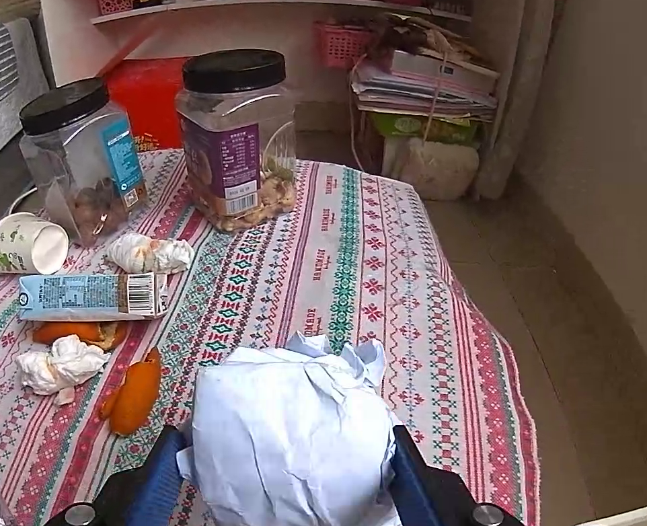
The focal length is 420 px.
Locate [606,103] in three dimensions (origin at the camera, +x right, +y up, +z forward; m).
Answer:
(0.570, 0.346, 0.648)

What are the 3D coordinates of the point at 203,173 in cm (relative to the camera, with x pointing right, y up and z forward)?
(-11.4, 9.0, 38.7)

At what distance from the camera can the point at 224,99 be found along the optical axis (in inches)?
12.99

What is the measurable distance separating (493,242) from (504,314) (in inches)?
8.73

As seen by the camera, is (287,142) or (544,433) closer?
(287,142)

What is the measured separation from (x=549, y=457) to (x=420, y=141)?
0.680 meters

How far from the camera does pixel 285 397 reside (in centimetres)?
9.5

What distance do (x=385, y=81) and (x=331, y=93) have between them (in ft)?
1.323

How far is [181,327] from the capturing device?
1.039 feet

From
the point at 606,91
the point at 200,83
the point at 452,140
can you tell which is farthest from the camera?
the point at 452,140

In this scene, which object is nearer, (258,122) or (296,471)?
(296,471)

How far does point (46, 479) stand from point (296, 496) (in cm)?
23.4

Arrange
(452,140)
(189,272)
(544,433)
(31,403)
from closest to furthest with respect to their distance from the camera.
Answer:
(31,403)
(189,272)
(544,433)
(452,140)

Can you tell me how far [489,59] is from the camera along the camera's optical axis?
2.824 feet

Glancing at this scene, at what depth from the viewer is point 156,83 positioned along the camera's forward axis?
2.691 ft

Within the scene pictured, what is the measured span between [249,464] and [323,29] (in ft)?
3.593

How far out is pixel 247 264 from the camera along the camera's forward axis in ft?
1.215

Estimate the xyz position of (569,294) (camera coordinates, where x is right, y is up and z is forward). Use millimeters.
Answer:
(530, -45, 779)

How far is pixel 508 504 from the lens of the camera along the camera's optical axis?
0.215 meters

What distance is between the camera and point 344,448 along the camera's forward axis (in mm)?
89

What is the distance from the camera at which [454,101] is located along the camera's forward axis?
84.2cm

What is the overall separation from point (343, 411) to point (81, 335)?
26.4 cm

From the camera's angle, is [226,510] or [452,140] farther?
[452,140]
